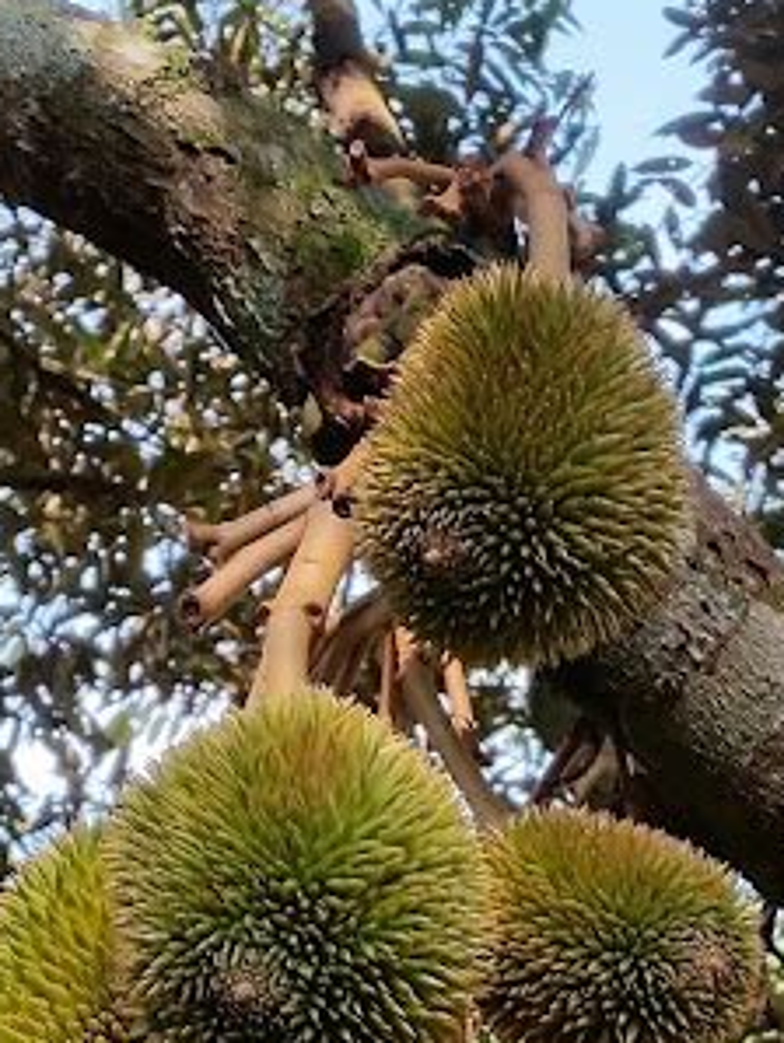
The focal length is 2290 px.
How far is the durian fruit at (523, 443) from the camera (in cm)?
118.0
